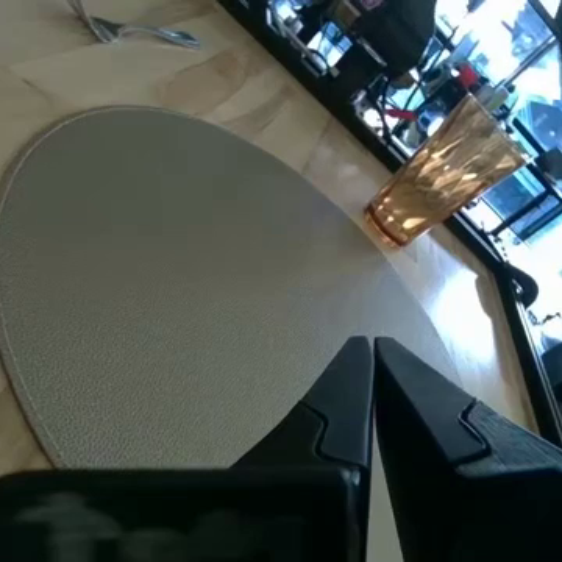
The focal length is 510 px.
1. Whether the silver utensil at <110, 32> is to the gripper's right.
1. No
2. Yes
1
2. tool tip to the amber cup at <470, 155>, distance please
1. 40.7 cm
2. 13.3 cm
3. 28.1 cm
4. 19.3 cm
1
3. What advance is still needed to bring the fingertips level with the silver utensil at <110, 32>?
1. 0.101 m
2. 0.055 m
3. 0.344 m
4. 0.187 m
3
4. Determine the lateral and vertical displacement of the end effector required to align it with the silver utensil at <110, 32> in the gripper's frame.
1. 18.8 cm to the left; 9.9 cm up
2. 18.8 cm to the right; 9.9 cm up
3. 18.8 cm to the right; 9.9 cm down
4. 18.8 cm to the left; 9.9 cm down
1
